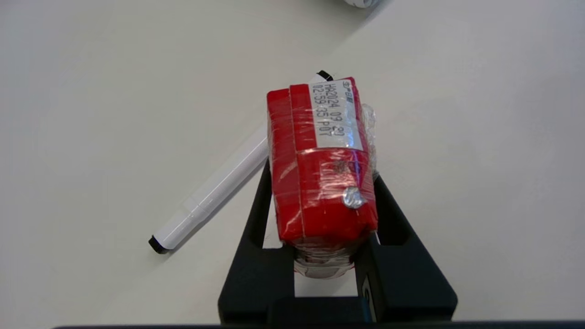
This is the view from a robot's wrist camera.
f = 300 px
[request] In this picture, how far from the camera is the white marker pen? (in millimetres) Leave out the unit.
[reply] 178
